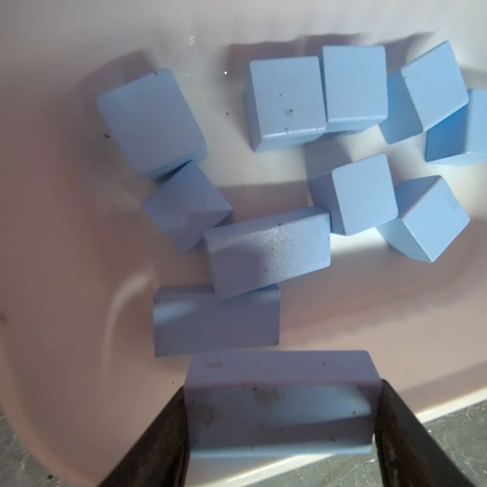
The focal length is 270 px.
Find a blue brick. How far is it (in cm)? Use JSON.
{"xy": [145, 110], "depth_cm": 10.4}
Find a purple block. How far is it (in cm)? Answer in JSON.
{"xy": [202, 322], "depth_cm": 13.1}
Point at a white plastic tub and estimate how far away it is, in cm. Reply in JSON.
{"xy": [467, 325], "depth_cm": 14.7}
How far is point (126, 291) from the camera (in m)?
0.131
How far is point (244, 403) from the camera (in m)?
0.082
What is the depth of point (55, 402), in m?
0.083
